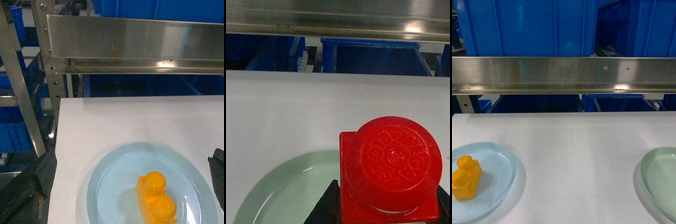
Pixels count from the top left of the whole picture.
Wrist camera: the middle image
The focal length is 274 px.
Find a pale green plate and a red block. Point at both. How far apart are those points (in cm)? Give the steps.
Pale green plate: pixel (267, 223), depth ≈ 25.9 cm
Red block: pixel (389, 171), depth ≈ 7.4 cm
Offset across the image ≈ 12.6 cm
Depth offset = 25.9 − 7.4 = 18.5 cm
Distance = √(offset across the image² + depth offset²) = √(12.6² + 18.5²) = 22.4 cm
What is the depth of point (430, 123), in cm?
38.0
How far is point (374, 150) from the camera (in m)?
0.08
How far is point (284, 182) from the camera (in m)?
0.29
